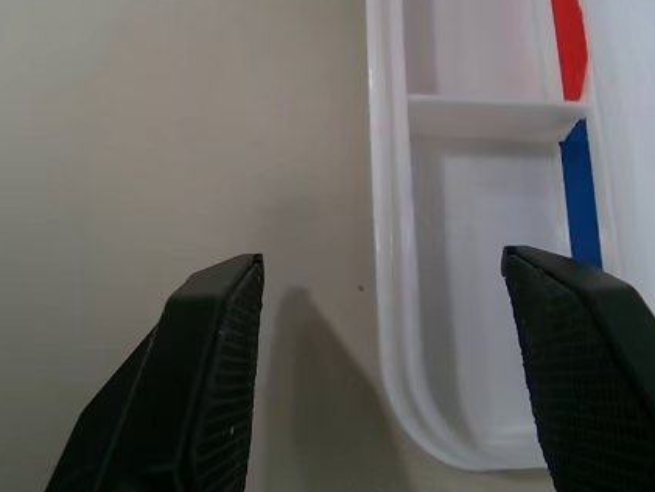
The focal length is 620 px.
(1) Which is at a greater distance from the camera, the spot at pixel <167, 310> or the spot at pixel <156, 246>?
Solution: The spot at pixel <156, 246>.
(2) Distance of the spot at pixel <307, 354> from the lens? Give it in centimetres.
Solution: 11.2cm.
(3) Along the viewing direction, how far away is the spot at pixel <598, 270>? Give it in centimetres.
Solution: 8.1cm.
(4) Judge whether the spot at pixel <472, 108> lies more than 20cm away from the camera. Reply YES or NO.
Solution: NO.
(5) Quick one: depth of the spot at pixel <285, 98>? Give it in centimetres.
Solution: 12.6cm.
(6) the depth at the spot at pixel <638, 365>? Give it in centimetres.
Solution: 6.4cm.
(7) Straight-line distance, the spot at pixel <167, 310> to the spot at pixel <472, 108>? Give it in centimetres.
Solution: 7.1cm.
